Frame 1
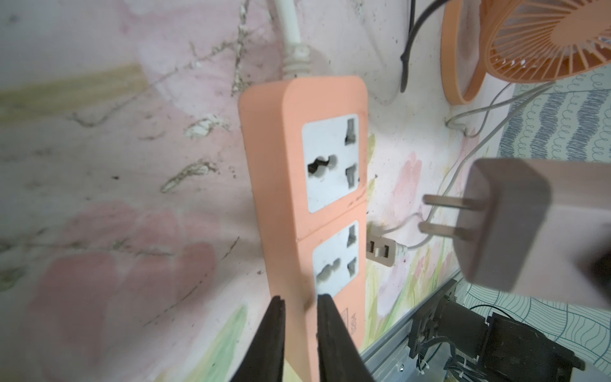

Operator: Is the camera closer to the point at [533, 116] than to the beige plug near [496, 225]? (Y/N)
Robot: N
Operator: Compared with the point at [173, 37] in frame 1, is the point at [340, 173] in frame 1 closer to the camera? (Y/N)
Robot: N
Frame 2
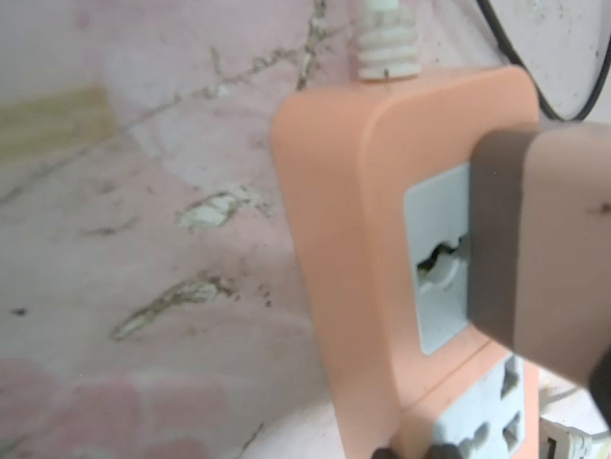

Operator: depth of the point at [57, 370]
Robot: 3.2 inches
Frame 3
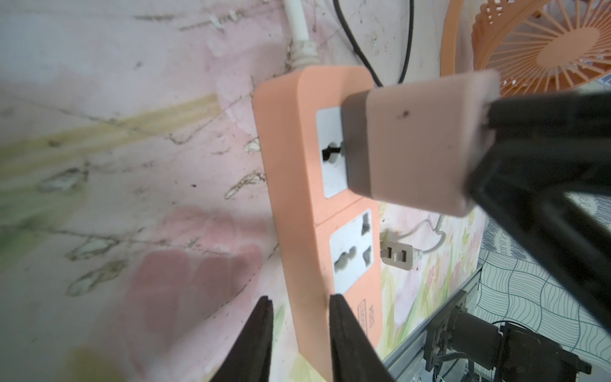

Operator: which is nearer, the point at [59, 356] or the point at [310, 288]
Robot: the point at [59, 356]
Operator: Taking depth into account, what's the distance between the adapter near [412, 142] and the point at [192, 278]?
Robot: 3.8 inches
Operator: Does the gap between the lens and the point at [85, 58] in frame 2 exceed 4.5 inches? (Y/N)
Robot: N
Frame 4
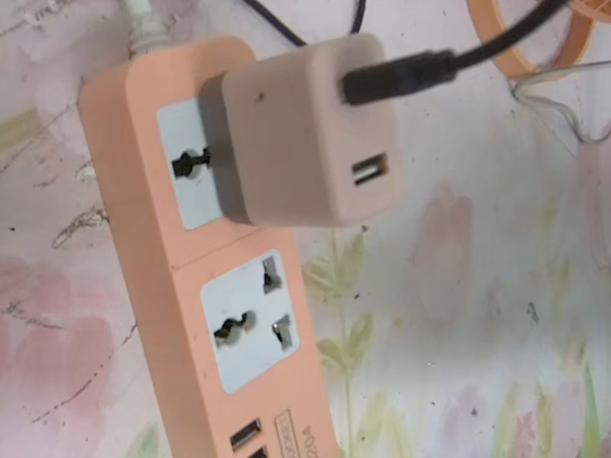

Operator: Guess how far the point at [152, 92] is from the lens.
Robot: 5.3 inches
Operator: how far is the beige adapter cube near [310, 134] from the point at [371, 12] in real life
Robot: 6.0 inches
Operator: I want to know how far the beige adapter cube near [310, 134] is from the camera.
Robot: 4.8 inches
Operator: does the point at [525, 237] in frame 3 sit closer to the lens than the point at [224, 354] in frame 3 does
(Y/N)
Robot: Y
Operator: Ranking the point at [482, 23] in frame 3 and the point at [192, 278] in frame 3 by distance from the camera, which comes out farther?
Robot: the point at [482, 23] in frame 3
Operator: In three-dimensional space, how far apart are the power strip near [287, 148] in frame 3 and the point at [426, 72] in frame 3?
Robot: 7.6 inches
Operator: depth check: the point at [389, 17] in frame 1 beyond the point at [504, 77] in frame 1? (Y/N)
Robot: N
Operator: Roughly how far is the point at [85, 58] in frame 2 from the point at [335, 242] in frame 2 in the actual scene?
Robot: 1.8 inches
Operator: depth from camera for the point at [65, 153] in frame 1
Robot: 2.4 inches
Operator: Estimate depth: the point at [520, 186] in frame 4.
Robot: 14.0 inches
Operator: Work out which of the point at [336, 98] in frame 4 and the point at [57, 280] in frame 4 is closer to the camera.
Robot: the point at [336, 98] in frame 4
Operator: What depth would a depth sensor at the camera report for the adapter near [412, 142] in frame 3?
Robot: 2.7 inches
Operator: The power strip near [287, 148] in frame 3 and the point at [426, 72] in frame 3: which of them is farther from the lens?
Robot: the point at [426, 72] in frame 3
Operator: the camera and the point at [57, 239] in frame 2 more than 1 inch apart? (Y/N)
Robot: Y
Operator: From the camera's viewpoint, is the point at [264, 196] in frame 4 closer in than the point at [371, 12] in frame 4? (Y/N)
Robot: Y
